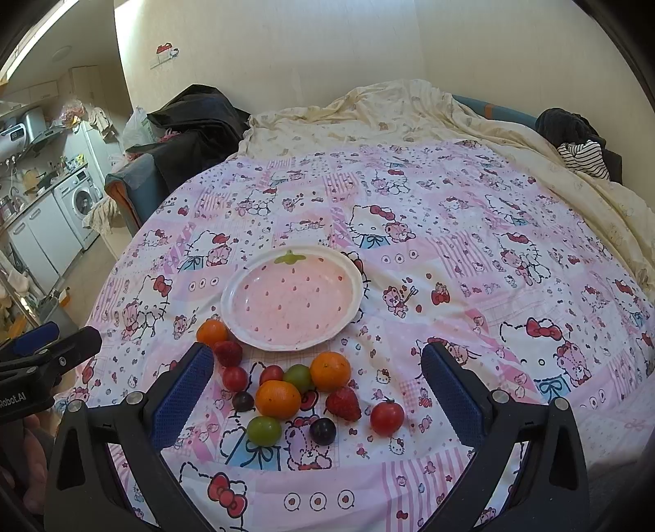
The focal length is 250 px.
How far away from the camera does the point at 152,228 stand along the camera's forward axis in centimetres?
47.9

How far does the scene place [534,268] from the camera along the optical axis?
11.64 inches

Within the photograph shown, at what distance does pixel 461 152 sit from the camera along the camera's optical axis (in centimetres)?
71.0

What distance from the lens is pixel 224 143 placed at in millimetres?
1078

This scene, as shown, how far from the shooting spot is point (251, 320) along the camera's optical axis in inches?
13.44

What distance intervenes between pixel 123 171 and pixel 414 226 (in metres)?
0.690

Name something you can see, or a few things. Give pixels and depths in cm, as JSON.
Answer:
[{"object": "empty plate", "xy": [352, 303], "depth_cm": 32.5}, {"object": "soft bedsheet", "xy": [450, 246], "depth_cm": 36.3}, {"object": "fruit", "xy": [278, 399], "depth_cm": 21.4}]

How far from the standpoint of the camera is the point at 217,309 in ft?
1.159

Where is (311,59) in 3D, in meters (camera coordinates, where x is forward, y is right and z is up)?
(1.168, -0.035, 1.336)

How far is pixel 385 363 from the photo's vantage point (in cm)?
25.4

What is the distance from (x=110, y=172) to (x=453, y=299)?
3.722ft

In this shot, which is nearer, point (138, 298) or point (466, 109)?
point (138, 298)

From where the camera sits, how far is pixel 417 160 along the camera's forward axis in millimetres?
677

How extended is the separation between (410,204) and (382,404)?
404 millimetres

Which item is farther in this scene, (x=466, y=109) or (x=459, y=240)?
(x=466, y=109)

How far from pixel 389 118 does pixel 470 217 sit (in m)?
0.994

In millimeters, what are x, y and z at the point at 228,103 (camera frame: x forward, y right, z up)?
(1128, -500, 953)

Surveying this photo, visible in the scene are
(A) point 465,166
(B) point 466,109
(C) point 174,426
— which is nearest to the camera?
(C) point 174,426
